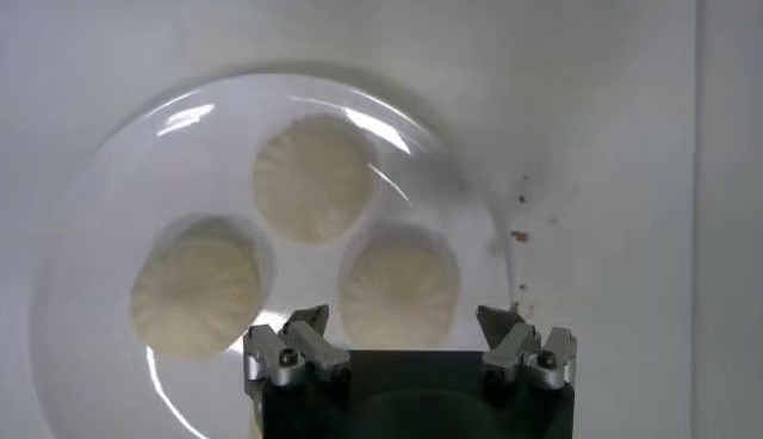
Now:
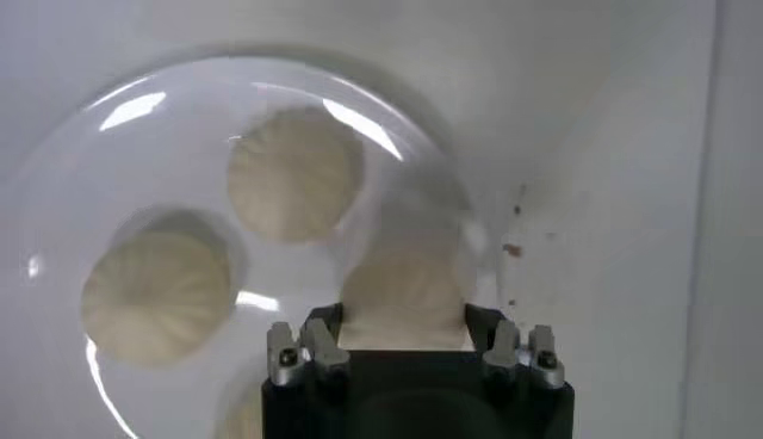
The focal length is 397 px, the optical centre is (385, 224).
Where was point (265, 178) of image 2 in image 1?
[287, 182]
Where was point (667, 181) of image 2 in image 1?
[664, 164]
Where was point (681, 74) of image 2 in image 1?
[671, 62]
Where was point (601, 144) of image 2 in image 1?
[598, 133]
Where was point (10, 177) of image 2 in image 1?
[60, 194]
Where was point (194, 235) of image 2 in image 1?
[225, 238]
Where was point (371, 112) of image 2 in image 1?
[380, 116]
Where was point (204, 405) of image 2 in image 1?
[241, 393]
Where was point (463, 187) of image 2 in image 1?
[469, 180]
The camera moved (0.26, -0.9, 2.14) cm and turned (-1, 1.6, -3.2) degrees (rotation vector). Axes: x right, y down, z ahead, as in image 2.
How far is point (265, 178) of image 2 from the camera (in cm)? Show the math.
Match in image 1: (287, 182)
Lens distortion: small
With the camera's turn undone = (287, 182) rotated by (1, -1.6, 3.2) degrees = (278, 169)
Disparity in x = 278 − 265 = 13 px
Pixels from centre = 278 − 385 = -107 px
Depth = (focal length × move right − pixels from centre × move ahead) / disparity = (397 × 0.26 − (-107) × 2.14) / 13 = (103.22 − (-228.98)) / 13 = 332.2 / 13 = 25.6 cm
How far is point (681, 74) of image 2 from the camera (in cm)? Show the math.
Match in image 1: (671, 62)
Lens distortion: small
With the camera's turn undone = (671, 62) rotated by (1, -1.6, 3.2) degrees = (665, 73)
Disparity in x = 665 − 681 = -16 px
Pixels from centre = 665 − 385 = 280 px
Depth = (focal length × move right − pixels from centre × move ahead) / disparity = (397 × 0.26 − 280 × 2.14) / (-16) = (103.22 − 599.2) / (-16) = -495.98 / (-16) = 31.0 cm
